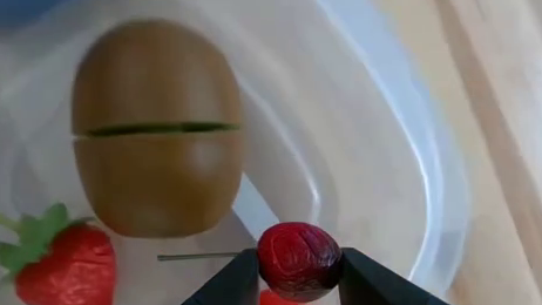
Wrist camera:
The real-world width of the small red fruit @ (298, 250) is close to 2.0 cm.
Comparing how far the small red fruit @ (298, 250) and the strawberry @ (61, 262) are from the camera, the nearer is the small red fruit.
